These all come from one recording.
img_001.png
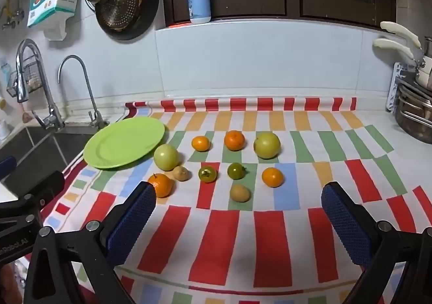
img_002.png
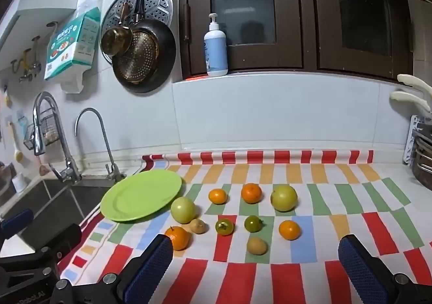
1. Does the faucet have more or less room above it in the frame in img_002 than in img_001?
more
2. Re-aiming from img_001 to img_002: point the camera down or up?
up
